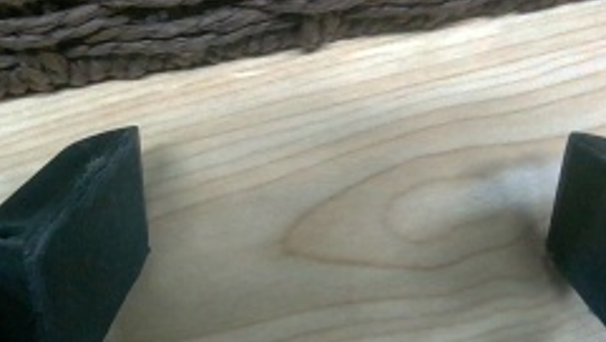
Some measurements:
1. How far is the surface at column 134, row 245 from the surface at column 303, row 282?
1.2 in
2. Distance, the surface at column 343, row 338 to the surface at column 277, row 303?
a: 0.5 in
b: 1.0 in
a
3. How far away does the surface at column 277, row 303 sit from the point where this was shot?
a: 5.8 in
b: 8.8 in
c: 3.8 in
c
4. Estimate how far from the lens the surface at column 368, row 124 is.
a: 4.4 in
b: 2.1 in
a
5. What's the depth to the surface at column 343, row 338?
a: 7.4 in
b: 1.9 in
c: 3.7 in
c
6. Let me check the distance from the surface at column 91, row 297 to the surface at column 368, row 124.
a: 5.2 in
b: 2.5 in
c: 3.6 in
b
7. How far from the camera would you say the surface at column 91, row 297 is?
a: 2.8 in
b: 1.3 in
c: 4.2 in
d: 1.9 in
a
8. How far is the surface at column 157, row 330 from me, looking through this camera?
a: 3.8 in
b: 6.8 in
a
